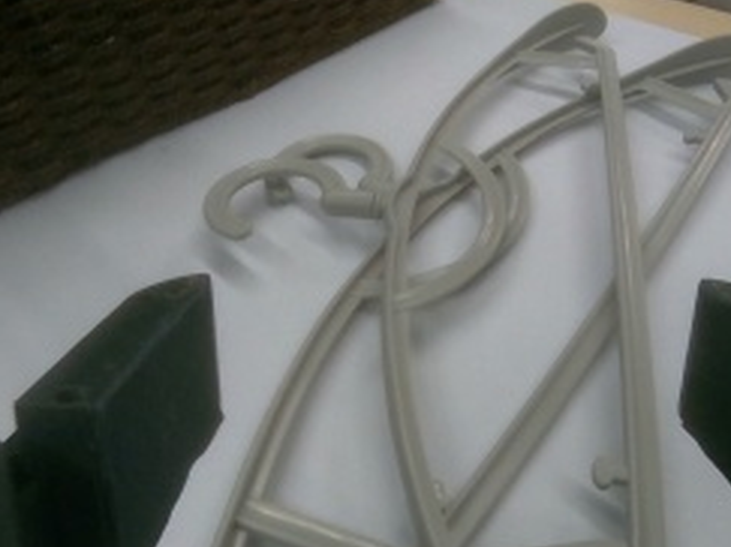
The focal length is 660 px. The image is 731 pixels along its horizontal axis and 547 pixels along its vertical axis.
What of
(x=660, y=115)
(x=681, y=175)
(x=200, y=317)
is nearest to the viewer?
(x=200, y=317)

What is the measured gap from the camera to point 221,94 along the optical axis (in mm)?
395

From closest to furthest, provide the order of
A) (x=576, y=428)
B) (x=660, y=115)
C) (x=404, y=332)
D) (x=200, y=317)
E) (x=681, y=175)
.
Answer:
1. (x=200, y=317)
2. (x=576, y=428)
3. (x=404, y=332)
4. (x=681, y=175)
5. (x=660, y=115)

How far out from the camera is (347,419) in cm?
23.3

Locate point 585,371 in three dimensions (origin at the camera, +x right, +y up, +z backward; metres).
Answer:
(0.081, -0.036, -0.237)

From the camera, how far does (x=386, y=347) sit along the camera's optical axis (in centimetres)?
24.9

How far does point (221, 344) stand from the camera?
0.871 feet

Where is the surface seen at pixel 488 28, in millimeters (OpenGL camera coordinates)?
(86, 171, -450)

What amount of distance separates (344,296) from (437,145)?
0.375 feet

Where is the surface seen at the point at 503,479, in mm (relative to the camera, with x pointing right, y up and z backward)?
(45, -66, -210)

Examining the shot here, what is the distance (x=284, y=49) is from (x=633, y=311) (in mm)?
272

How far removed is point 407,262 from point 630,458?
0.121 meters

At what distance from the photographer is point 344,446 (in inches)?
8.88

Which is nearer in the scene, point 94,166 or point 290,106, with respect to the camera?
point 94,166

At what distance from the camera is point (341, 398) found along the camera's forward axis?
0.790 ft

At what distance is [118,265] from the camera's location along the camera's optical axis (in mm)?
306

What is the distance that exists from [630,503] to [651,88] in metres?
0.246

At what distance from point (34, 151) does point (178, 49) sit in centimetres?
9.4

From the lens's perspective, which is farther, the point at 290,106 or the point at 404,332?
the point at 290,106

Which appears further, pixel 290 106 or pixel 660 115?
pixel 290 106

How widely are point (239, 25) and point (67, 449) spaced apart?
35.9cm

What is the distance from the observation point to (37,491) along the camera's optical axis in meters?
0.067

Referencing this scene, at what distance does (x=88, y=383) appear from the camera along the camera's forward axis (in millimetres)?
69
